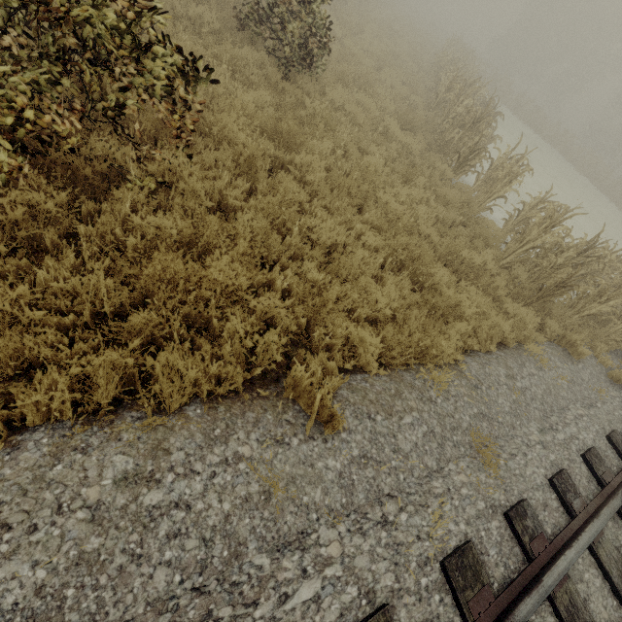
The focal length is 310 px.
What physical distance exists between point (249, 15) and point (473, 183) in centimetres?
923

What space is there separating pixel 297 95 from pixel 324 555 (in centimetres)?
812

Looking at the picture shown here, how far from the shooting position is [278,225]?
4383 mm

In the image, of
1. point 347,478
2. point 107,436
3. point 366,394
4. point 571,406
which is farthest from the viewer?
point 571,406

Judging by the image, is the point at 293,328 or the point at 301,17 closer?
the point at 293,328

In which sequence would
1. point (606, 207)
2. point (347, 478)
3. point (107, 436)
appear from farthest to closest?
point (606, 207), point (347, 478), point (107, 436)

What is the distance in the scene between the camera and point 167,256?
3.03 metres

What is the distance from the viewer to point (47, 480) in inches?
74.8

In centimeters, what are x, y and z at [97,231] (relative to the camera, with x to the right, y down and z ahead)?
(-226, -84, 329)

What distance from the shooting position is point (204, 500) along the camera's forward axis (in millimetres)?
2170

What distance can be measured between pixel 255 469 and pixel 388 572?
1.25 metres

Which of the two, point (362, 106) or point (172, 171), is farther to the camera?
point (362, 106)

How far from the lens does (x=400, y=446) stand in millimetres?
3150

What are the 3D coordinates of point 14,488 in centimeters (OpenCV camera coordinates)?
(-174, 104, 182)

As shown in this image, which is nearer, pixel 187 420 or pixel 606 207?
pixel 187 420

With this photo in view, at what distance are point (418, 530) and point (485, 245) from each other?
6.77 metres

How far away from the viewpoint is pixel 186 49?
566 cm

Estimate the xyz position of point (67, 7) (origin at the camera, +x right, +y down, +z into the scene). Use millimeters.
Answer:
(-1865, -2327, 2383)

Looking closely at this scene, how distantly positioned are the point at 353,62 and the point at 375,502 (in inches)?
523

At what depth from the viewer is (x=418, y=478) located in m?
3.05

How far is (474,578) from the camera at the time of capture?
8.34 feet

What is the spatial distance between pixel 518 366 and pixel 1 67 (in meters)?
6.89

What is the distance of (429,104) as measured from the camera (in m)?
13.4
